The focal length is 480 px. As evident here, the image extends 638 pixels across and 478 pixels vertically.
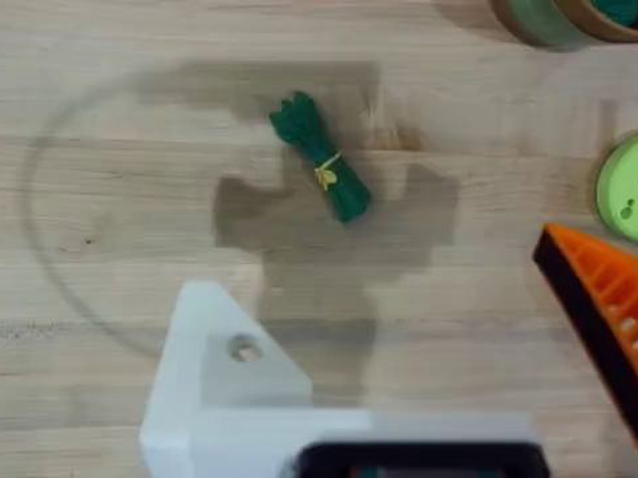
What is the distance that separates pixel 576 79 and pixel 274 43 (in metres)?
0.24

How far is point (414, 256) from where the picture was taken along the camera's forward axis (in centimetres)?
39.7

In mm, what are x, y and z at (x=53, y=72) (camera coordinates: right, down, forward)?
(-188, -118, 342)

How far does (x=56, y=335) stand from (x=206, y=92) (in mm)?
216

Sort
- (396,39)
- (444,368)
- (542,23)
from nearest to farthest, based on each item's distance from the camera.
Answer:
(542,23)
(396,39)
(444,368)

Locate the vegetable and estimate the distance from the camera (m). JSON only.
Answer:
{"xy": [320, 174], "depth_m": 0.367}

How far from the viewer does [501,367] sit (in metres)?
0.42

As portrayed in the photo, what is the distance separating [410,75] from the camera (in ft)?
1.24

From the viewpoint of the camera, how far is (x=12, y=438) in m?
0.37

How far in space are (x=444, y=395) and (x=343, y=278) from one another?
5.38 inches

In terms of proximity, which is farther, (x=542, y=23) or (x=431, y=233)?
(x=431, y=233)

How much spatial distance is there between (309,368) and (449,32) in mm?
288

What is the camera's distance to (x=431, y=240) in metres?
0.40

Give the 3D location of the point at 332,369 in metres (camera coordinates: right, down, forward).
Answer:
(0.011, 0.108, 0.398)

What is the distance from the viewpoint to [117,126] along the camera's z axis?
352mm

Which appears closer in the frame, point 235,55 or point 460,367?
point 235,55

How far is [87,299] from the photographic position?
364 millimetres

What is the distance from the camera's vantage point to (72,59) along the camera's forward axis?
1.123 feet
